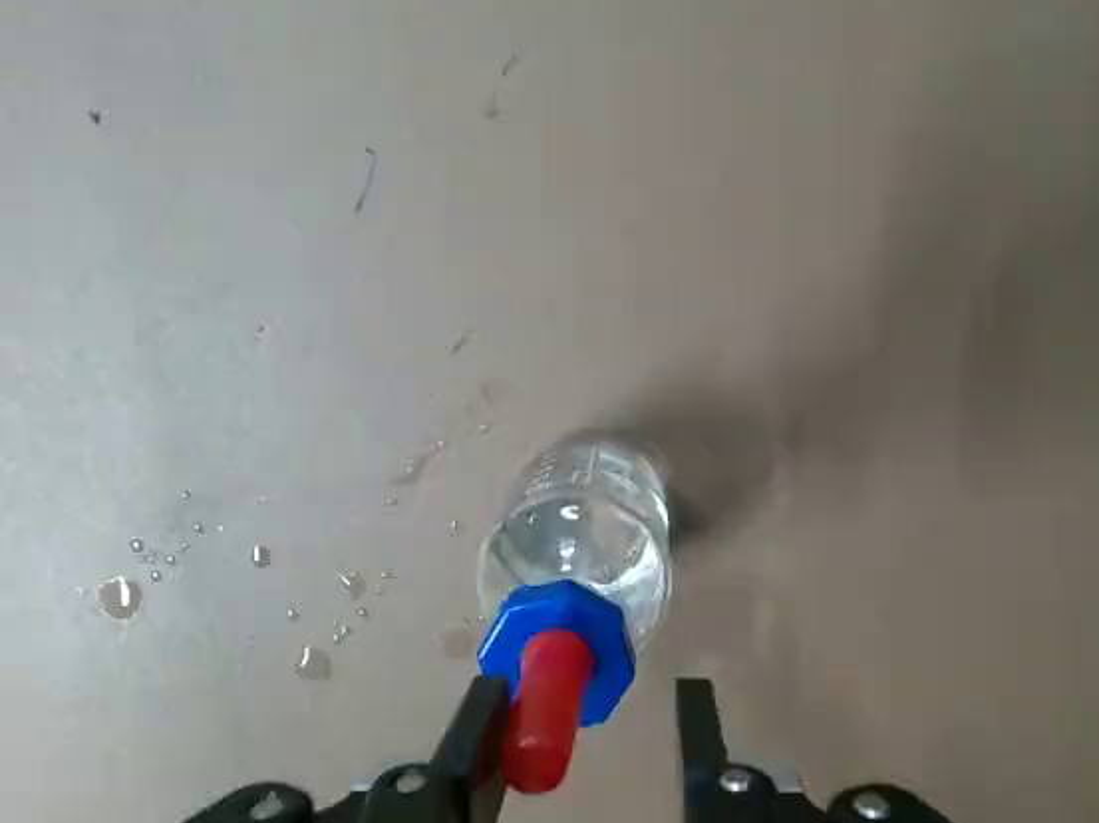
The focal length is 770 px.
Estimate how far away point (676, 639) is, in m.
0.290
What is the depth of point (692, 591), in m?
0.284
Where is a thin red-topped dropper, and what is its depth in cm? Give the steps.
Location: (559, 660)
Edge pixels: (514, 703), (579, 719)
Apparent size = sqrt((579 - 514)^2 + (719 - 703)^2) = 67 px
Real size ≈ 1.3 cm
Distance from the camera = focal length * real size / apparent size = 770 * 1.3 / 67 = 14.9 cm
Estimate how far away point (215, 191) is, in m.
0.246
